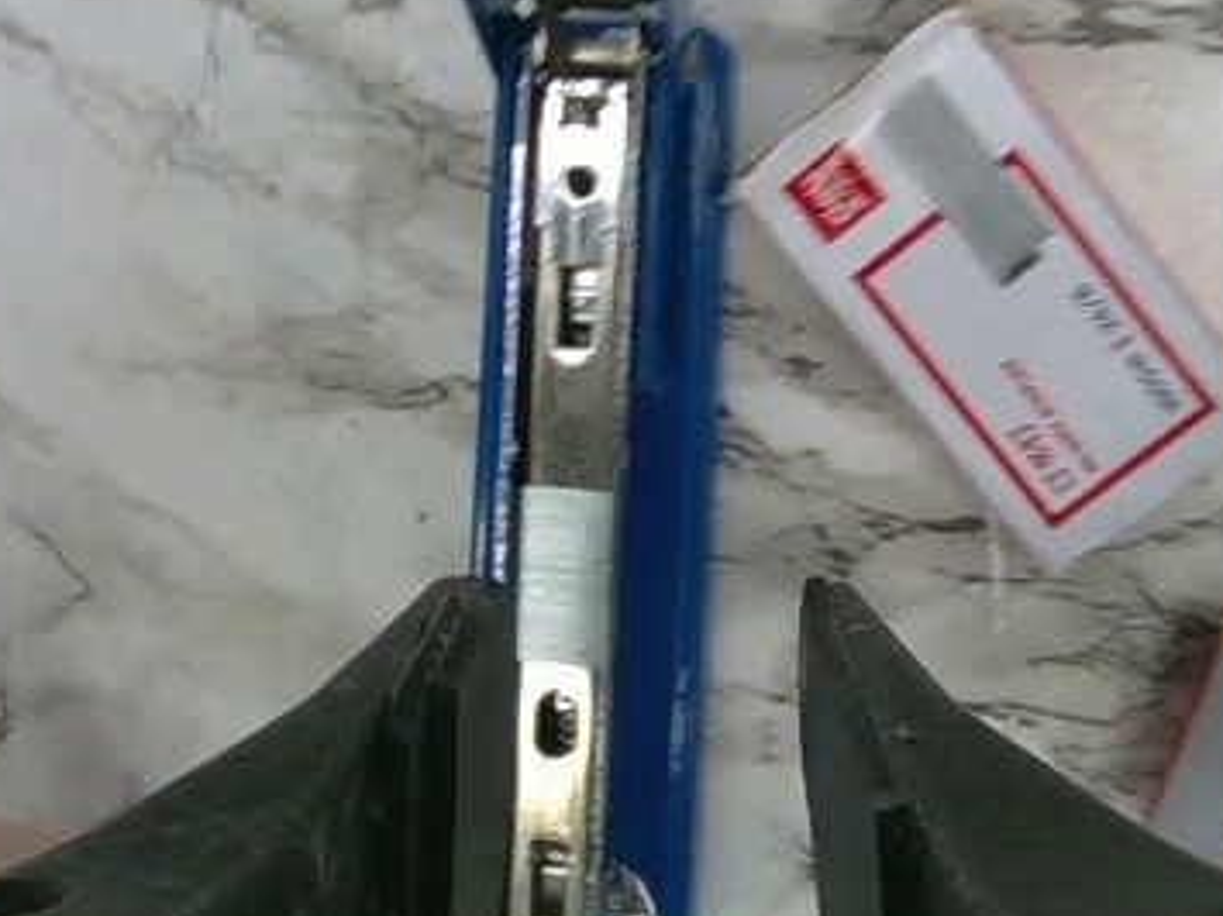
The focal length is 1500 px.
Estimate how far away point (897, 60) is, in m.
0.189
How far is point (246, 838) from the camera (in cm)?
8.3
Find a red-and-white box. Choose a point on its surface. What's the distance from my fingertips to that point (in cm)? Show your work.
Where the fingertips would meet: at (652, 611), depth ≈ 14.9 cm
Red-and-white box: at (925, 198), depth ≈ 19.3 cm
Forward = object depth − fingertip depth = 19.3 − 14.9 = 4.4 cm
Right of the fingertips ≈ 3.4 cm
Down from the fingertips ≈ -4.8 cm
Straight-line distance = √(forward² + right² + down²) = √(4.4² + 3.4² + (-4.8)²) = 7.3 cm
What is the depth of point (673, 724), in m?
0.217
